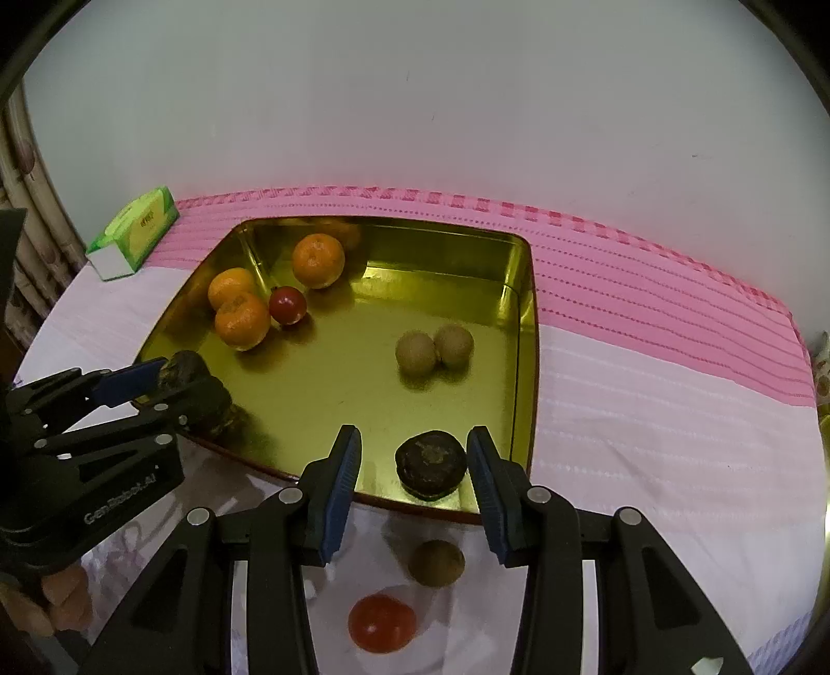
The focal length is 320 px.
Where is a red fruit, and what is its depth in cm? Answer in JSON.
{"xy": [286, 306], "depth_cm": 20.7}
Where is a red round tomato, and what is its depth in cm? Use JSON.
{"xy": [382, 624], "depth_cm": 9.8}
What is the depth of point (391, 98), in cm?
24.3
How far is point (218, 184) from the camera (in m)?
0.362
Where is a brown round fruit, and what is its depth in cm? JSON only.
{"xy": [416, 354], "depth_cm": 18.1}
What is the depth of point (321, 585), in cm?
12.7
